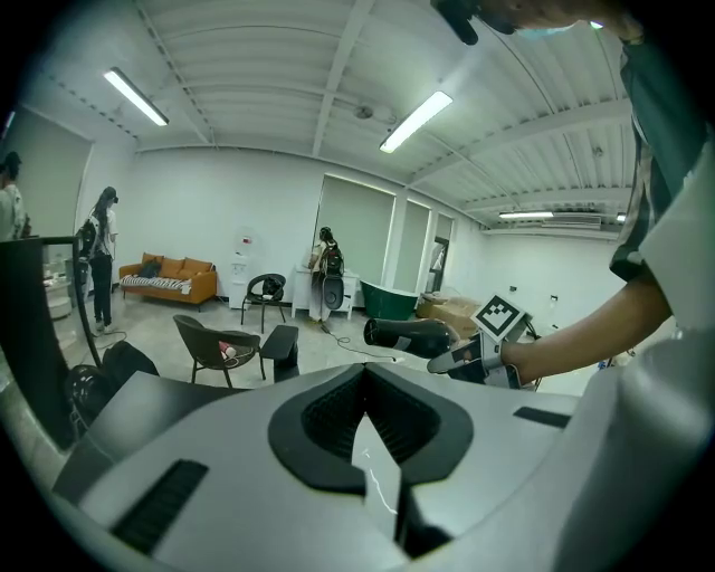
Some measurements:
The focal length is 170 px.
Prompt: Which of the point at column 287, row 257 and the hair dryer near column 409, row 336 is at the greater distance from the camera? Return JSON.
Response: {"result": "point at column 287, row 257"}

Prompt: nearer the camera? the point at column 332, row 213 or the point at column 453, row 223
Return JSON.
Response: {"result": "point at column 332, row 213"}

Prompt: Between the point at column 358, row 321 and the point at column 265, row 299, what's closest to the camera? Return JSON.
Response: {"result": "point at column 265, row 299"}

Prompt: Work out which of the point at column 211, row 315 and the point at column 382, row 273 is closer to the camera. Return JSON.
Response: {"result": "point at column 211, row 315"}

